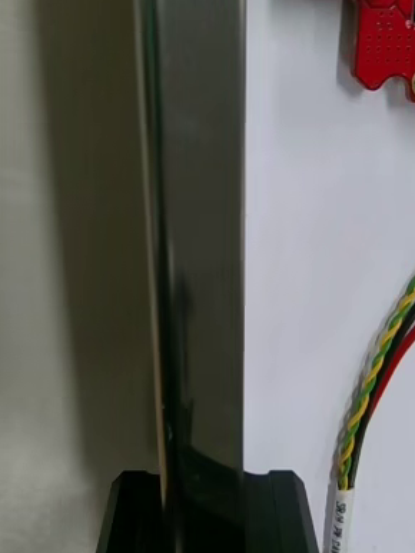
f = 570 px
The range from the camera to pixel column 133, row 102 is 0.086 m.
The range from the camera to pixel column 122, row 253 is 0.096 m.
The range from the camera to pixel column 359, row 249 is 0.128 m.
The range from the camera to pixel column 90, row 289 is 0.096 m.
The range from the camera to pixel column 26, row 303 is 0.092 m.
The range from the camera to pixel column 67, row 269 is 0.093 m.
